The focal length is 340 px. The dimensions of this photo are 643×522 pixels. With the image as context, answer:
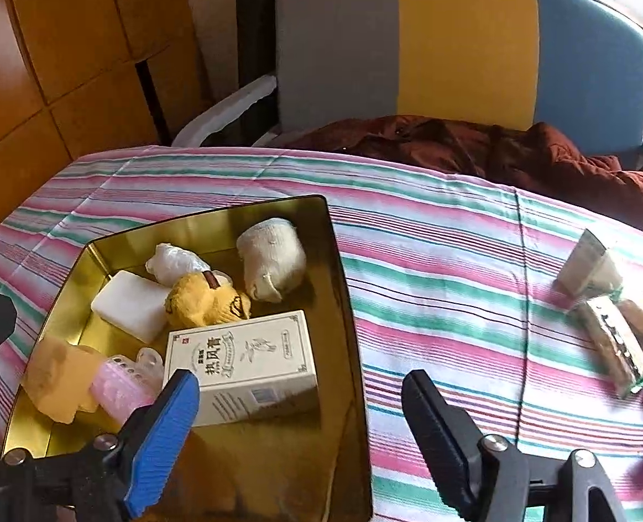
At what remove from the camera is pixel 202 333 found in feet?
0.714

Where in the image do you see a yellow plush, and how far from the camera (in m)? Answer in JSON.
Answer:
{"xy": [204, 301], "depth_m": 0.252}

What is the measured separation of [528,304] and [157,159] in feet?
2.072

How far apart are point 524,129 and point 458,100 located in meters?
0.198

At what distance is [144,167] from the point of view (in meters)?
0.559

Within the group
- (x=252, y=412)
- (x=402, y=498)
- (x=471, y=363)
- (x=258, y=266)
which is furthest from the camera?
(x=258, y=266)

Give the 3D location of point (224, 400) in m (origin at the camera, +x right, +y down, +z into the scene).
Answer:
(-0.061, 0.088, 0.195)

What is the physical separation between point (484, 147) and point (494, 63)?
0.261 metres

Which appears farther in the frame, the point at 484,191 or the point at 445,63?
the point at 445,63

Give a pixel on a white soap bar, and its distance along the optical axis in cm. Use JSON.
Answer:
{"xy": [130, 307], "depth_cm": 29.0}

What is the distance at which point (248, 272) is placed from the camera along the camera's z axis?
286mm

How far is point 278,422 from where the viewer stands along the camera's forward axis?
0.222m

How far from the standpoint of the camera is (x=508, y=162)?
2.070ft

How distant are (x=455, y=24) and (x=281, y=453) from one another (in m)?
0.967

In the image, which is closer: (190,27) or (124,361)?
(124,361)

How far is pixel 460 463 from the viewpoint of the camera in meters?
0.066

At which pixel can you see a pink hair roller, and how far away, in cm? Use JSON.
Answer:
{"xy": [124, 389], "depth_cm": 20.3}

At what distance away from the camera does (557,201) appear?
38.8cm

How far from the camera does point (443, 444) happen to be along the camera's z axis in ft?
0.248

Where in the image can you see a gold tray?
(345, 337)

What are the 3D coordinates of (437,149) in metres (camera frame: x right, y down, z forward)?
(0.228, -0.219, 0.616)

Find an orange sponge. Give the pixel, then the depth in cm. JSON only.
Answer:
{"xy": [58, 379], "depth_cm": 17.4}

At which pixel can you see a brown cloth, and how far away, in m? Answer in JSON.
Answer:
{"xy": [500, 149], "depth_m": 0.665}
